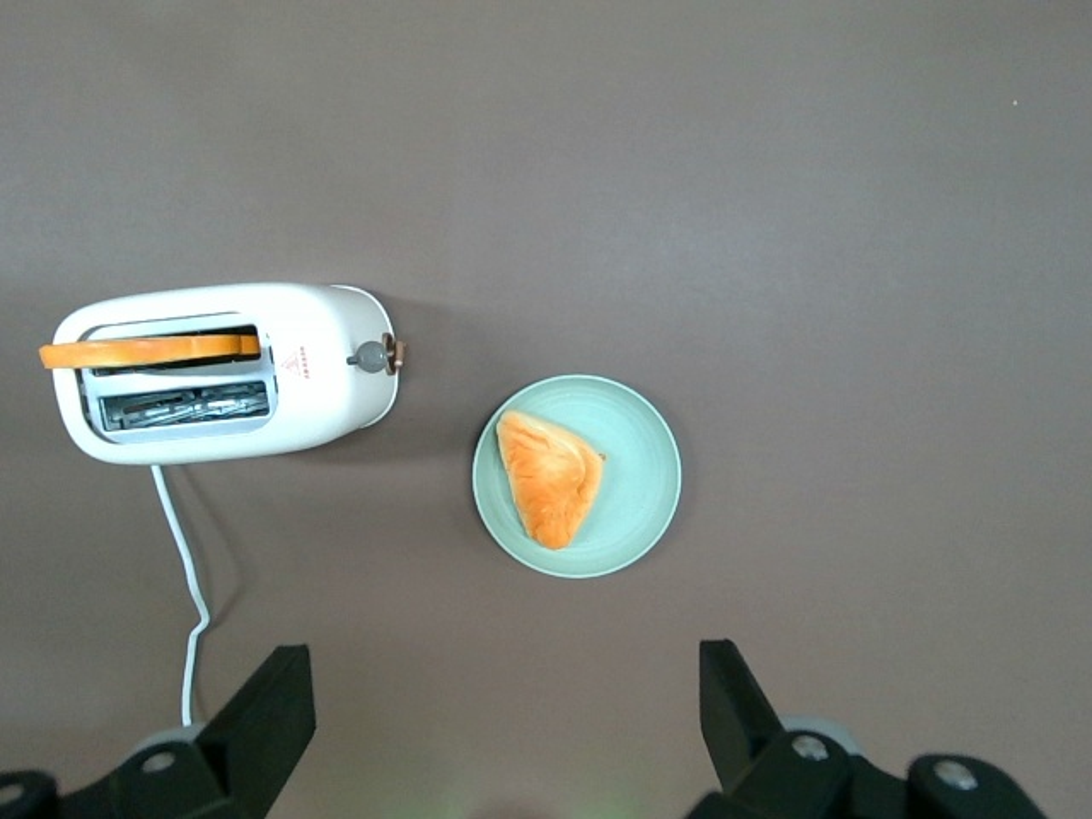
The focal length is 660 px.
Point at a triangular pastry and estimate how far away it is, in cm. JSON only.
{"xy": [550, 480], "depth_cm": 60.4}
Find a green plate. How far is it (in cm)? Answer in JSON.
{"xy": [638, 487], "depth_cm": 64.7}
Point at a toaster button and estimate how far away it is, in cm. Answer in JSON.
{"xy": [369, 357], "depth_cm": 50.1}
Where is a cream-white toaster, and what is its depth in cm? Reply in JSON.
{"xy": [316, 386], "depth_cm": 48.4}
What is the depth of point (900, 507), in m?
0.652
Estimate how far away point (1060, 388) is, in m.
0.634
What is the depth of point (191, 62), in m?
0.610
